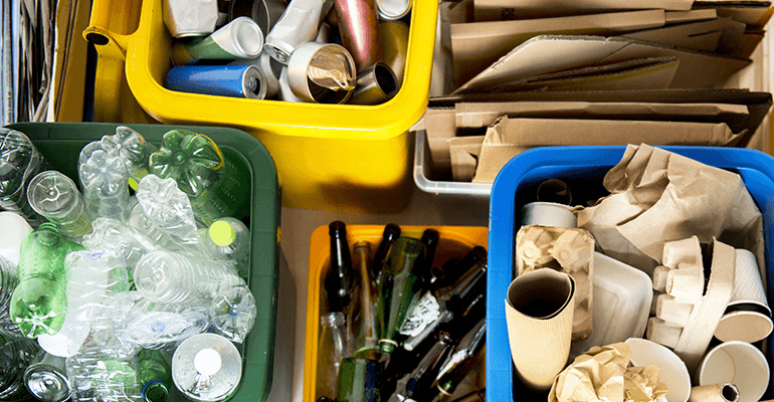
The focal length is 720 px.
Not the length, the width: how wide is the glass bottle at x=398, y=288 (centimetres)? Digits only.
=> 6.4
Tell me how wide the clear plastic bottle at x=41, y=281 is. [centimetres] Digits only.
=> 5.4
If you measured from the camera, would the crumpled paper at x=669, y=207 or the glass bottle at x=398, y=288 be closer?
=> crumpled paper
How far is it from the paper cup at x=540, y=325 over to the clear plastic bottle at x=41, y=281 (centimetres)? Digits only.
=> 53.7
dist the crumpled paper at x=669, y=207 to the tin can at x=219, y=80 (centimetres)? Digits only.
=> 57.9
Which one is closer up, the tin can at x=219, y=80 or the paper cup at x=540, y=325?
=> paper cup
